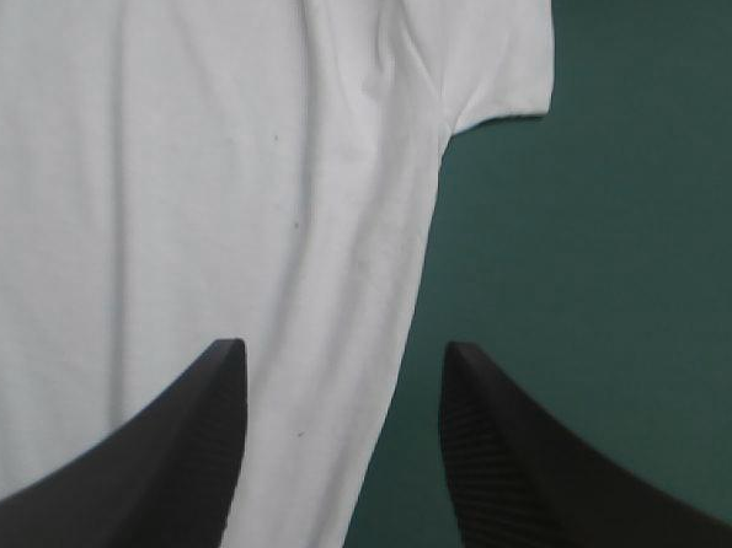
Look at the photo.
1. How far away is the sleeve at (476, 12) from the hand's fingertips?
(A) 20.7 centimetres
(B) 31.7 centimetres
B
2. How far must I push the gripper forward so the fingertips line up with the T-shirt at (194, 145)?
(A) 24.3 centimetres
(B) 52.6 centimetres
A
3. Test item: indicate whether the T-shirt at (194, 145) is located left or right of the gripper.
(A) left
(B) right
A
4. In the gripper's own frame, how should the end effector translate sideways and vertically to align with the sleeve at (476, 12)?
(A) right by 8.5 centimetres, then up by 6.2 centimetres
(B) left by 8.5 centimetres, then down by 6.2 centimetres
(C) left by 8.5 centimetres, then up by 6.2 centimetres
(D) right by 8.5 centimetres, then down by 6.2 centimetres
A
